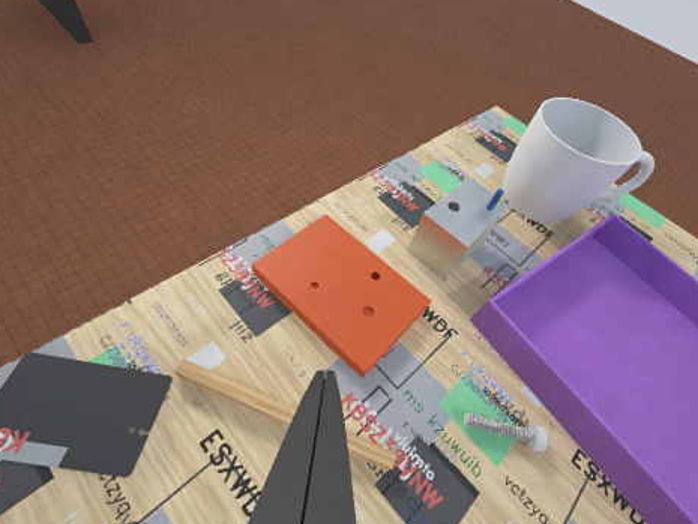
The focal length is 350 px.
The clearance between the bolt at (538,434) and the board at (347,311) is 6.3 centimetres.
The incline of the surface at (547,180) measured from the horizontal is 87 degrees.
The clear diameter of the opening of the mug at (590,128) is 8.8 centimetres.
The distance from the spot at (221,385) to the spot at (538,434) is 19.6 centimetres.
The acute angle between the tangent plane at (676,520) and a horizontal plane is 90 degrees.
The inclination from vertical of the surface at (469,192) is 90 degrees.
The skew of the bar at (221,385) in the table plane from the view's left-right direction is 22 degrees.
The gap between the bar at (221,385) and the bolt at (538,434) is 5.0 centimetres.
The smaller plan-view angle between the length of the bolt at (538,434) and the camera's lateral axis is 14 degrees.
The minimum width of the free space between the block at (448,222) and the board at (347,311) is 3.2 centimetres.
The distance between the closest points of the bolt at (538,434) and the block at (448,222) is 10.3 centimetres.
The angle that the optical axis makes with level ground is 55 degrees.
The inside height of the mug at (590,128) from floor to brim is 7.9 centimetres.
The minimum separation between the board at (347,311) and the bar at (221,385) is 3.6 centimetres.
